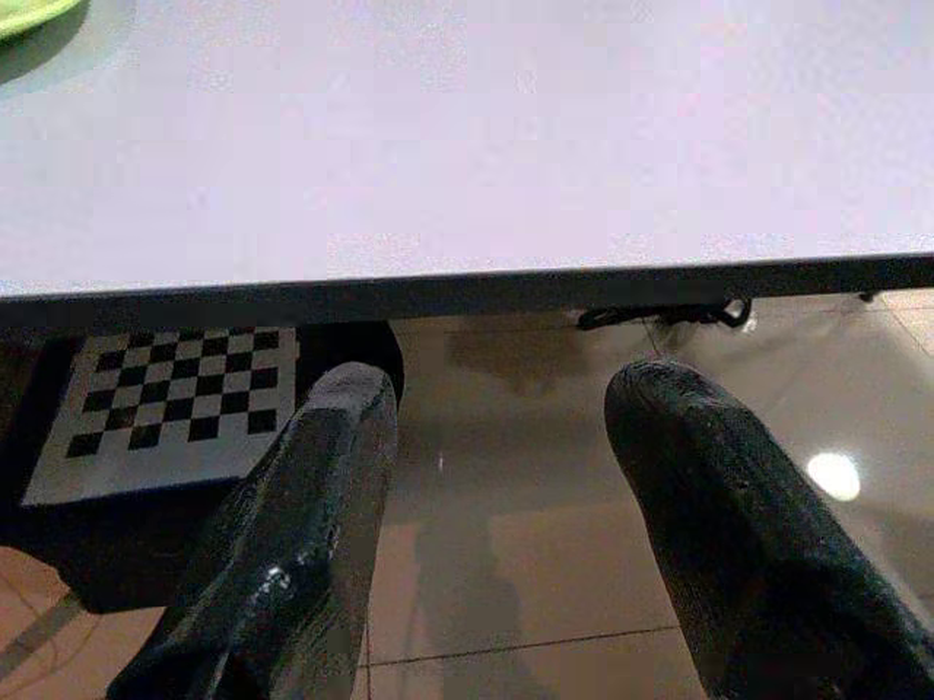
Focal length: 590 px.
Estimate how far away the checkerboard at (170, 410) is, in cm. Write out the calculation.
True size ~ 26.3 cm
Edges: (54, 422), (293, 399)
Apparent size = sqrt((293 - 54)**2 + (422 - 399)**2) = 240 px
Depth = focal length * true size / apparent size = 590 * 26.3 / 240 = 64.7 cm
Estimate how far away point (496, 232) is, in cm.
18.0
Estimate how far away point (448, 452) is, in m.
0.924
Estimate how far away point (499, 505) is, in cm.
87.3
